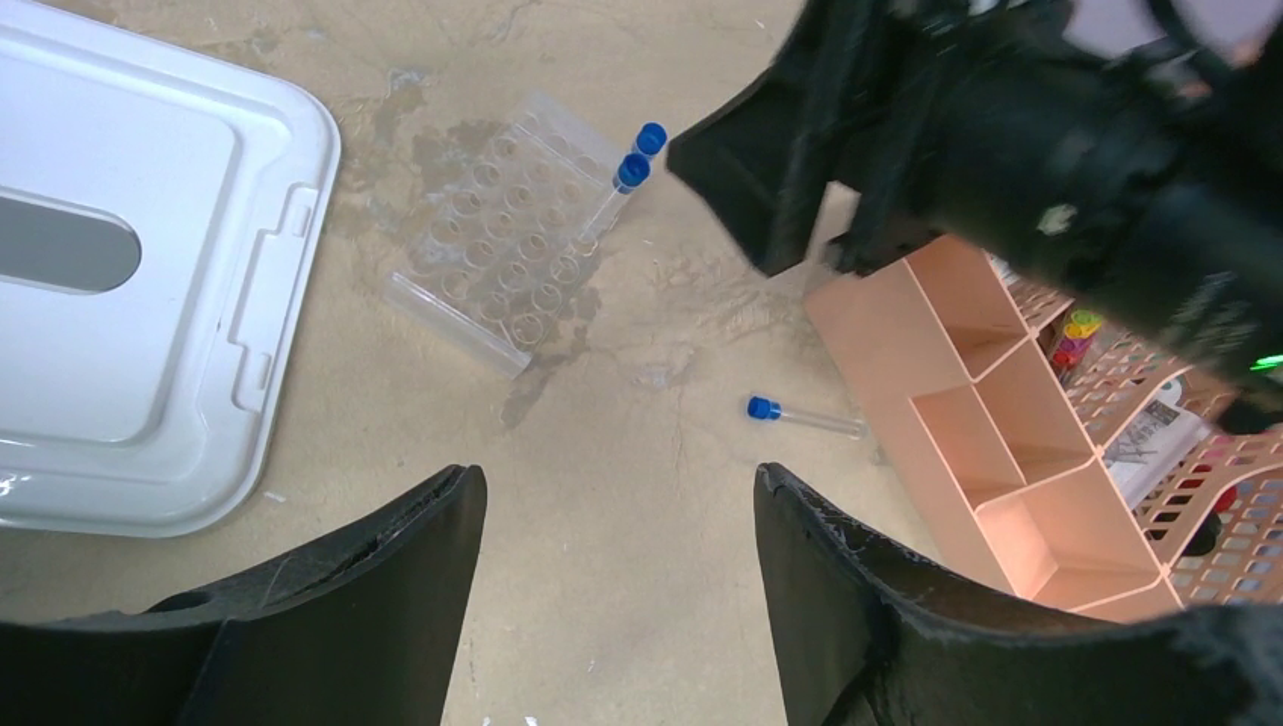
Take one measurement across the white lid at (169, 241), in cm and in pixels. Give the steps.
Real size: about 21.6 cm
Edges: (169, 46), (169, 534)
Size in pixels = 534 - 46 = 488 px
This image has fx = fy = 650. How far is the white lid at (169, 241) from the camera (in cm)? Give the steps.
Depth = focal length * real size / size in pixels = 650 * 21.6 / 488 = 28.8 cm
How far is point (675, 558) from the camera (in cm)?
35.2
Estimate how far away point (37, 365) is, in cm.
24.8
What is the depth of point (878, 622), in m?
0.070
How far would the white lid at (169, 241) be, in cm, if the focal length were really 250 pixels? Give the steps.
Depth = focal length * real size / size in pixels = 250 * 21.6 / 488 = 11.1 cm
